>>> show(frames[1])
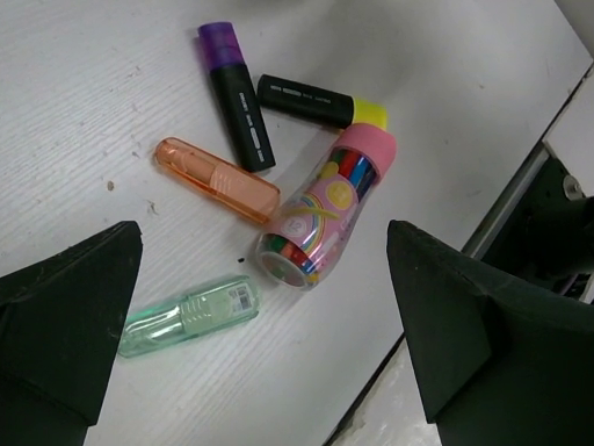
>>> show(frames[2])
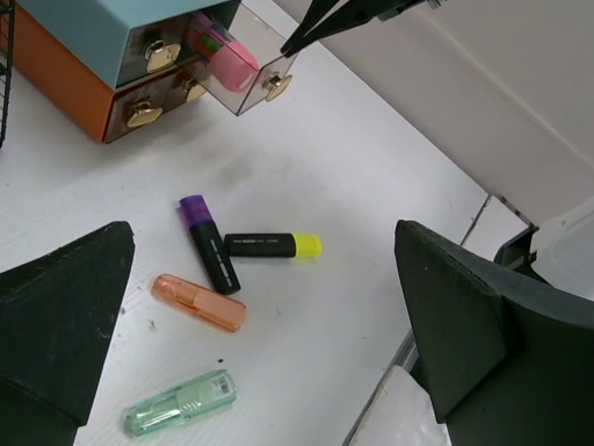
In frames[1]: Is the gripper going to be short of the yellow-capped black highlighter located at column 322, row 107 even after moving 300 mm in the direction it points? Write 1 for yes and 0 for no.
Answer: 0
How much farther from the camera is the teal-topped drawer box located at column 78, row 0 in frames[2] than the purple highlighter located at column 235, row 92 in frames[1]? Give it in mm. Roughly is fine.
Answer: 75
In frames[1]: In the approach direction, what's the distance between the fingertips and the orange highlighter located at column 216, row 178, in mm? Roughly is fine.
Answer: 98
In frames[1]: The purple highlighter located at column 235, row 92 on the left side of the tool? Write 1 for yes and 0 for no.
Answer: 1
